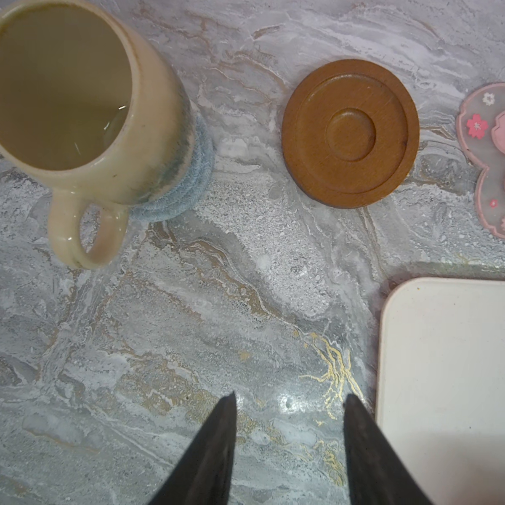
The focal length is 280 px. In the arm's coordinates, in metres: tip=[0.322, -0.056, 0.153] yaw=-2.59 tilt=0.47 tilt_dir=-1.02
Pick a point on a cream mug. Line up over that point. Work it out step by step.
Cream mug: pixel (84, 109)
Going straight down, the gripper lands at: (286, 313)
Error right in the image: about -0.140 m
Error up in the image: about 0.141 m
Image right, in the arm's axes = (cos(yaw), sin(yaw)) = (cos(-2.59), sin(-2.59)) = (-0.852, -0.524)
Image up, in the arm's axes = (-sin(yaw), cos(yaw)) = (0.524, -0.852)
Move = error right * image right + error up * image up = -0.140 * (-0.852, -0.524) + 0.141 * (0.524, -0.852) = (0.193, -0.047) m
New position = tip + move = (0.322, -0.056) + (0.193, -0.047) = (0.515, -0.103) m
Length of the move = sqrt(0.193^2 + (-0.047)^2) = 0.199 m
Lined up before the move (within 0.02 m)? 0.199 >= 0.02, so no
